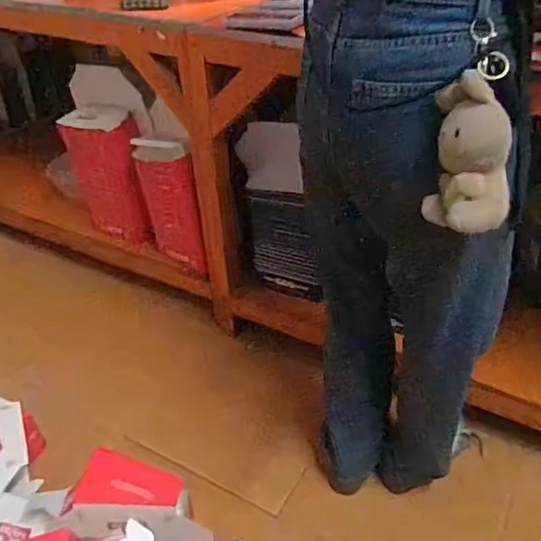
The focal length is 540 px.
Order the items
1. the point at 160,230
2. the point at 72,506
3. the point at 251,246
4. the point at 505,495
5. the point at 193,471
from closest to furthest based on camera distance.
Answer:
the point at 72,506 → the point at 505,495 → the point at 193,471 → the point at 251,246 → the point at 160,230

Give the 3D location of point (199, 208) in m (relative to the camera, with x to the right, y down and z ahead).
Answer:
(-0.169, -0.158, 1.357)

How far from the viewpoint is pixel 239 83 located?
112.4cm

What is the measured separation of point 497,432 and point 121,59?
2.05 m

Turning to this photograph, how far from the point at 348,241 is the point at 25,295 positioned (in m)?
1.39

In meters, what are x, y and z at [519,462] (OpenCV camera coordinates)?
(0.510, 0.386, 1.076)

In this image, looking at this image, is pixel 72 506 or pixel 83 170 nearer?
pixel 72 506

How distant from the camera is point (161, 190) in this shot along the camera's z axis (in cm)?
141.6

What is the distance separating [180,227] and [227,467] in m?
0.61

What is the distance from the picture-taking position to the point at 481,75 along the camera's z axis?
1.645 ft

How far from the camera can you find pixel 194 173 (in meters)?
1.30

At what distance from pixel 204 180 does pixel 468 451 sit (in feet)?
2.75

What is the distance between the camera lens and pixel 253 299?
1392 mm

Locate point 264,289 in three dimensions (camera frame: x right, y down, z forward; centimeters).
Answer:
(-0.7, 4.4, 138.2)

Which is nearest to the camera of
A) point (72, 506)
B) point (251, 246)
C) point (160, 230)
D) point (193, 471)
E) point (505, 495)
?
point (72, 506)

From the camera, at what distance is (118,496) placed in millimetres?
973

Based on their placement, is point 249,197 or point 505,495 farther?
point 249,197

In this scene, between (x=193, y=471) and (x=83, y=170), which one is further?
(x=83, y=170)

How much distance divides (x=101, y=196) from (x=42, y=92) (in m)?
1.08

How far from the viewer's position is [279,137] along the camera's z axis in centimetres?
121.0

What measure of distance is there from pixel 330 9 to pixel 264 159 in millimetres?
670

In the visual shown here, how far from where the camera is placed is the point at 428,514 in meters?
1.10

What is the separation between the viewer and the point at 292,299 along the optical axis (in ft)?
4.50
